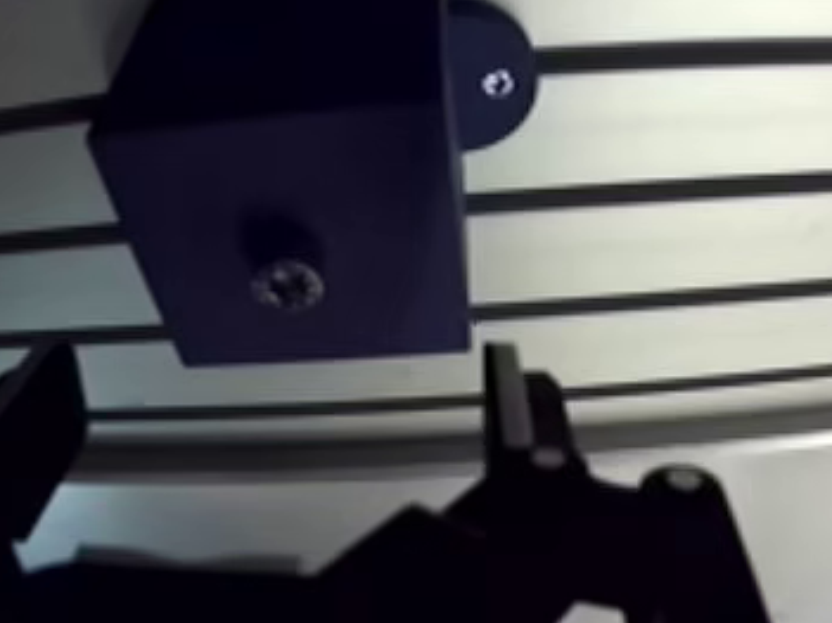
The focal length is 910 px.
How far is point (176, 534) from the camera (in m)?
0.411
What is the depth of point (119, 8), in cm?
23.3
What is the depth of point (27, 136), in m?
0.262
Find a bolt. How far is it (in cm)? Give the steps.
Pixel: (285, 285)
Edges: (252, 285), (323, 285)
Apparent size = 323 - 252 = 71 px
Real size ≈ 1.5 cm
Distance = focal length · real size / apparent size = 910 · 1.5 / 71 = 19.2 cm
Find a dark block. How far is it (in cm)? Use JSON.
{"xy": [273, 148], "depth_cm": 17.9}
